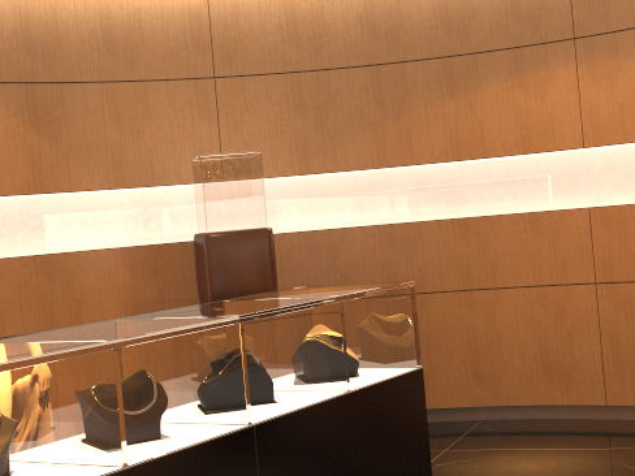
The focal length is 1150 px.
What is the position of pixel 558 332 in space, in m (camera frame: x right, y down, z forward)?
(1.66, 0.65, 7.93)

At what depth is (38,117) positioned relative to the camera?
25.4 feet

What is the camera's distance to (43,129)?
776 centimetres

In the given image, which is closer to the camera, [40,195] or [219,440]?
[219,440]

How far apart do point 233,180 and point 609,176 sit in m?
2.51

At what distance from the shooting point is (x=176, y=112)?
8164 millimetres

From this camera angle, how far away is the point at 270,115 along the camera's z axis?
8.29 meters

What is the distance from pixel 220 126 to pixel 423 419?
150 inches

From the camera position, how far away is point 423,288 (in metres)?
8.25

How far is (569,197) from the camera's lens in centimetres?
784

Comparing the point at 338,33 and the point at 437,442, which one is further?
the point at 338,33

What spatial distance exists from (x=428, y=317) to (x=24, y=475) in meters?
5.42

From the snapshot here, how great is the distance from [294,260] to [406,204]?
0.90 meters

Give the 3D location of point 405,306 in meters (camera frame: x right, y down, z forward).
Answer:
(0.37, 0.29, 4.90)

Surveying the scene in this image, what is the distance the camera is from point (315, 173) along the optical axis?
8.31 m

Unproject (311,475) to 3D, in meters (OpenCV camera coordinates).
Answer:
(-0.02, 0.86, 4.20)

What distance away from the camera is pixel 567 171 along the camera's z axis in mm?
7833

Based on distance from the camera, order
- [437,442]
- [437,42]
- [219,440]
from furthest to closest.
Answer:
[437,42], [437,442], [219,440]

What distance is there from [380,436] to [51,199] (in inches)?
153

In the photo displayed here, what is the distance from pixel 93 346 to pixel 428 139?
5.20 metres

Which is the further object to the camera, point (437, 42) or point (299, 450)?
point (437, 42)

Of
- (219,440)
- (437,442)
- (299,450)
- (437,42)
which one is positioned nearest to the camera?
(219,440)

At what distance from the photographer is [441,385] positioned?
8245 millimetres
